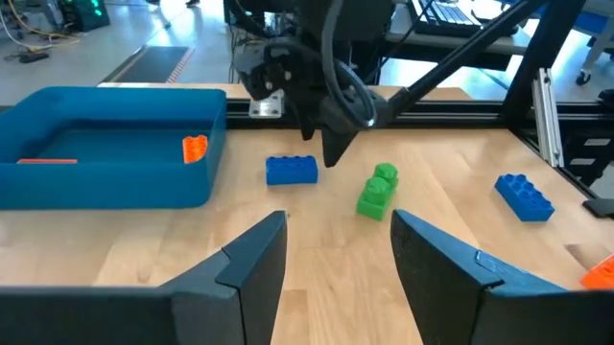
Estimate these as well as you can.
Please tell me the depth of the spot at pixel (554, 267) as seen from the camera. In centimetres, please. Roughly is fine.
31 cm
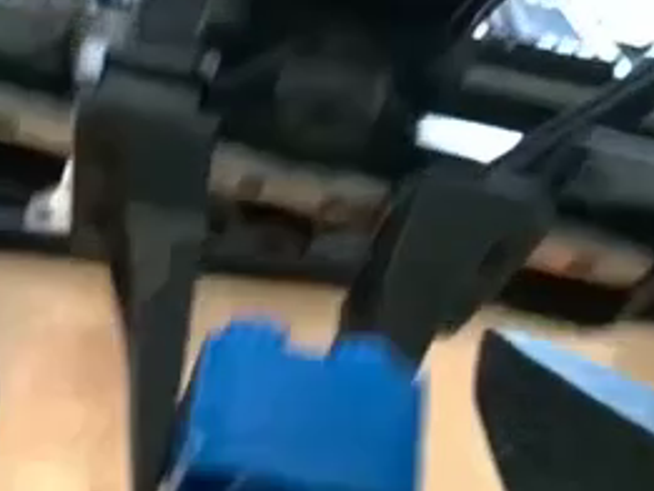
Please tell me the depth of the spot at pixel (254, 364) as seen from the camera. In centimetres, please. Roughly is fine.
12 cm
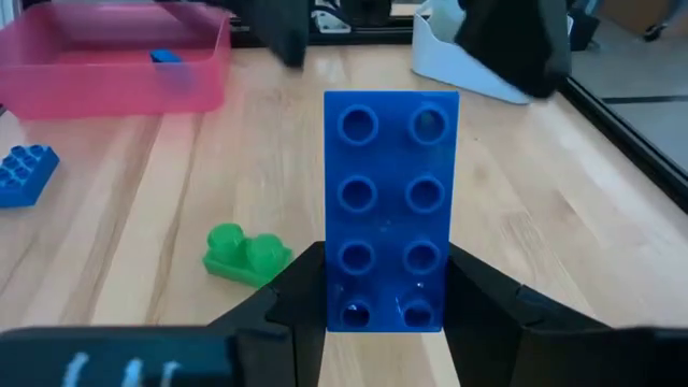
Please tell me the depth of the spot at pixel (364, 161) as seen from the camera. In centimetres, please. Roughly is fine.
8 cm
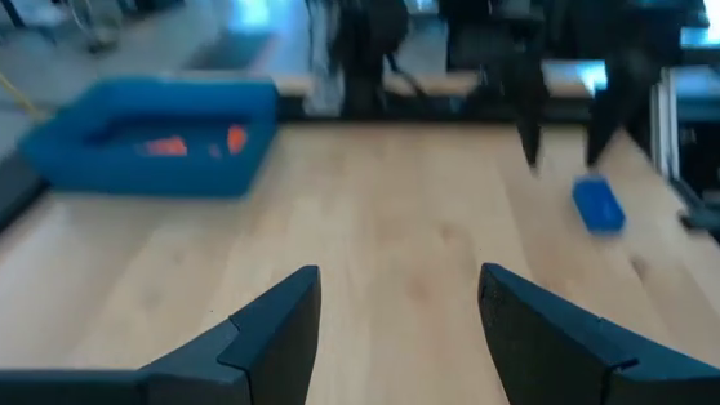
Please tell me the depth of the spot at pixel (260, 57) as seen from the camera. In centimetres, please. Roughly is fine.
318 cm
